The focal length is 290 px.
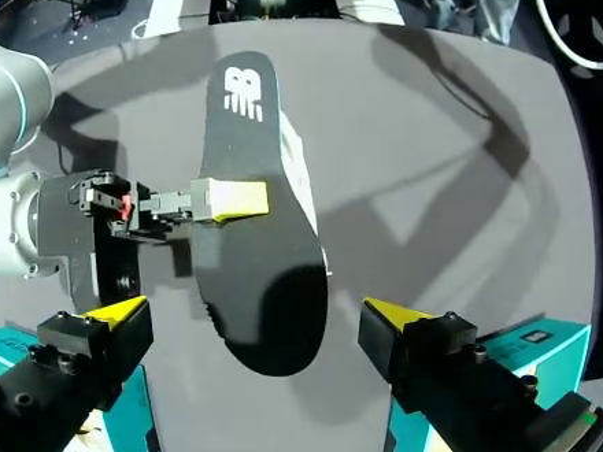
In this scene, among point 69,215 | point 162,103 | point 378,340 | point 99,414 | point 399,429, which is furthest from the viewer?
point 162,103

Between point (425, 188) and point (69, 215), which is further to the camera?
point (425, 188)

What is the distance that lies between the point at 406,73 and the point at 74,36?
2036 mm

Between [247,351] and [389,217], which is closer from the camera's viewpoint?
[247,351]

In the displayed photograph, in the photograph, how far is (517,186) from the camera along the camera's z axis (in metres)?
0.450

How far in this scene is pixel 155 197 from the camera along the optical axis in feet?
0.566

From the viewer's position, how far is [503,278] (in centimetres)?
43.1

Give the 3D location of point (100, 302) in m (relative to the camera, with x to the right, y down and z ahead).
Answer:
(-0.127, 0.053, 0.151)

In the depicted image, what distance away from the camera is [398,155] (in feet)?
1.433

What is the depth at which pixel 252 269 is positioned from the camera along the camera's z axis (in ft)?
0.624

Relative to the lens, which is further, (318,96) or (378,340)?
(318,96)

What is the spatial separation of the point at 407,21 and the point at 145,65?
1545mm

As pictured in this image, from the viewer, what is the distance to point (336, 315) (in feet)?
1.338

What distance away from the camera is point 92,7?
1172 mm

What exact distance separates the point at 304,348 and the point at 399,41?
21.68 inches

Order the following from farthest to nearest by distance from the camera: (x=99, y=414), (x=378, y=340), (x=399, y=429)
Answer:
(x=399, y=429) > (x=99, y=414) > (x=378, y=340)

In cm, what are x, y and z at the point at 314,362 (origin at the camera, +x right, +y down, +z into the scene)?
(2.3, 20.3, 39.9)

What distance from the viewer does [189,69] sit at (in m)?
0.428

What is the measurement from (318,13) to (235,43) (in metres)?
0.526

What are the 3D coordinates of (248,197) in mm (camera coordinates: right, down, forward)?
(-35, -18, 189)

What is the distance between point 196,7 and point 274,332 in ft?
3.065

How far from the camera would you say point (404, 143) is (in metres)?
0.439

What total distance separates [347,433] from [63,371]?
482 mm
